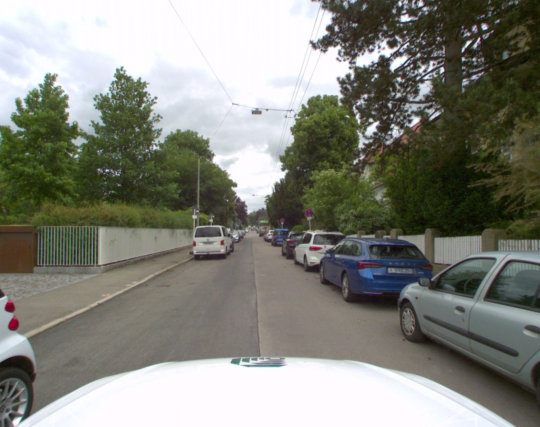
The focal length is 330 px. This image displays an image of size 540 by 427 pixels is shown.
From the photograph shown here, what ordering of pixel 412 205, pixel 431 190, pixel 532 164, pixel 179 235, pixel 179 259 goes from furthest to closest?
pixel 179 235 → pixel 179 259 → pixel 412 205 → pixel 431 190 → pixel 532 164

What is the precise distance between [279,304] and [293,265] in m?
8.52

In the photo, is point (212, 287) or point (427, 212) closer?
point (212, 287)

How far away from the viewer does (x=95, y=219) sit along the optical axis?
12.1 m

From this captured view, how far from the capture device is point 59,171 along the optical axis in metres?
15.4

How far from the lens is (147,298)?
25.3 feet

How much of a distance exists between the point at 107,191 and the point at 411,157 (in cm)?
2042

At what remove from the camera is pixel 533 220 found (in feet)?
23.2

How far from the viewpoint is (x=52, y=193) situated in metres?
16.0

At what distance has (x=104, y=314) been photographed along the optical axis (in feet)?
21.2

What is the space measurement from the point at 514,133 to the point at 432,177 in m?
2.85

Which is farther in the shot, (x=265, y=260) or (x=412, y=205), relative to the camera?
(x=265, y=260)

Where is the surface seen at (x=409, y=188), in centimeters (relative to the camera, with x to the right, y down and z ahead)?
(469, -80, 1158)

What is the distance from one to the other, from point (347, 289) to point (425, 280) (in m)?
3.34

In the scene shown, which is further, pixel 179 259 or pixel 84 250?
pixel 179 259

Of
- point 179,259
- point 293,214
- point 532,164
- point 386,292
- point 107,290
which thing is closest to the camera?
point 386,292

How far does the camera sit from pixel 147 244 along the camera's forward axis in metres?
17.5

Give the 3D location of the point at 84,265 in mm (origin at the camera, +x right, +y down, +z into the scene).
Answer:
(-6944, 1925, 11997)

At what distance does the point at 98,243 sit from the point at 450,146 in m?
12.2

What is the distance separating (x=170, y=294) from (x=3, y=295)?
19.8 ft

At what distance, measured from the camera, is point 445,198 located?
1057 cm

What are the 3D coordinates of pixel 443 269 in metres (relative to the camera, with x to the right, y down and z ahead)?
(2.22, 0.72, 4.40)

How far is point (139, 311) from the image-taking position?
6.54 metres
